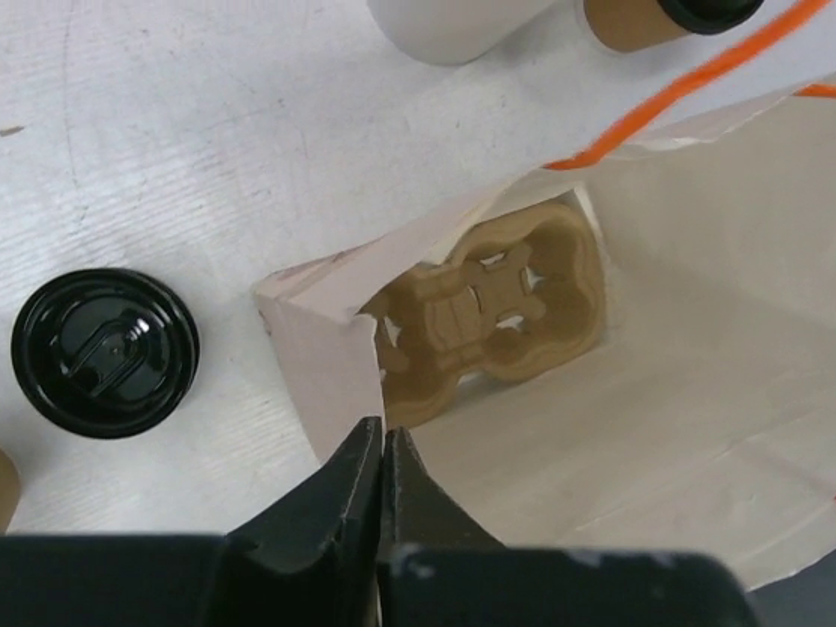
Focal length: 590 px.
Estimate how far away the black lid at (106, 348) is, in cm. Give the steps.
True span ≈ 8.9 cm
Endpoints: (106, 269), (106, 438)
Apparent span = 438 − 269 = 169 px
Depth = focal length × true span ÷ apparent span = 590 × 8.9 ÷ 169 = 31.1 cm
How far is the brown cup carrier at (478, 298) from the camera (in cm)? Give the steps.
True span ≈ 9.3 cm
Endpoints: (457, 247), (512, 380)
Apparent span = √((512 − 457)² + (380 − 247)²) = 144 px
Depth = focal length × true span ÷ apparent span = 590 × 9.3 ÷ 144 = 38.1 cm
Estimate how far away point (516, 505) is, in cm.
29.0
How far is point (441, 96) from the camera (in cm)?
38.5
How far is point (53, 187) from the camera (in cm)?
32.5
